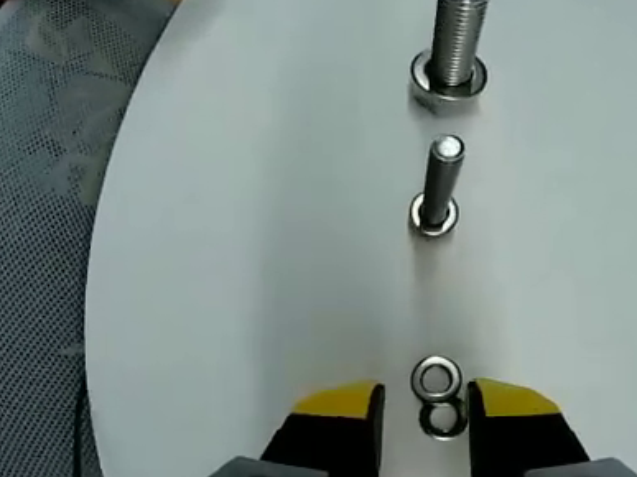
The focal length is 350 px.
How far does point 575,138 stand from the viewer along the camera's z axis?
133 millimetres

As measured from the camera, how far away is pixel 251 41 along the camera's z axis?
0.20m

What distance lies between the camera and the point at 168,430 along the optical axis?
0.462 feet

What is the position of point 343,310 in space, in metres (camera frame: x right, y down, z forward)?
(0.009, 0.029, 0.138)

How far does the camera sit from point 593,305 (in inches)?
4.38

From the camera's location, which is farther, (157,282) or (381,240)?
(157,282)

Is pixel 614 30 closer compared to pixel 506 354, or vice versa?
pixel 506 354

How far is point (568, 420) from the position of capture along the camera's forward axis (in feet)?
0.33

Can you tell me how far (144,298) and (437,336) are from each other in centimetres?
14.3

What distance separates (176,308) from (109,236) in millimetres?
71

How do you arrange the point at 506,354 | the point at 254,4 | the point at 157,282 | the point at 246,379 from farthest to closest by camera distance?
the point at 254,4 > the point at 157,282 > the point at 246,379 > the point at 506,354

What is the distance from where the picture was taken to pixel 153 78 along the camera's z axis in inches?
8.51

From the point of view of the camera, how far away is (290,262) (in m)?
0.15

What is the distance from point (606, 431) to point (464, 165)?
0.462 feet

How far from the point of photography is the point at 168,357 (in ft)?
0.49

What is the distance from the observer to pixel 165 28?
0.785ft

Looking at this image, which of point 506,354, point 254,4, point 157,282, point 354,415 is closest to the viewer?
point 354,415

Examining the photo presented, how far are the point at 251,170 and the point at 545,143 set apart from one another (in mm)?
146

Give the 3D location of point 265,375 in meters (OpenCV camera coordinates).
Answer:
(-0.025, 0.057, 0.138)

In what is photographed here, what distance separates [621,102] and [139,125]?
302 mm

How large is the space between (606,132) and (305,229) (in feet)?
0.54

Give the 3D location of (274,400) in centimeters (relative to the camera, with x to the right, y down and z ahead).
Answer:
(-2.2, 6.7, 13.4)

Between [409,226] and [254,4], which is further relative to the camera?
[254,4]
